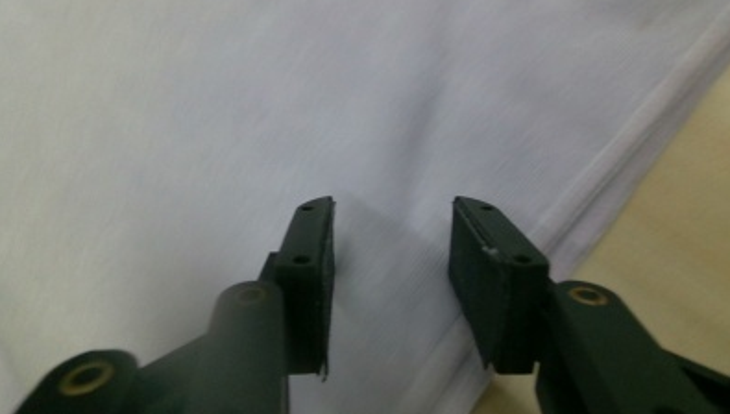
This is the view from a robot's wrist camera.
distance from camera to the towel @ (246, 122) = 16 centimeters
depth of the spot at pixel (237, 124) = 16 centimeters
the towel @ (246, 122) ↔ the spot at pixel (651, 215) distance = 14 centimeters
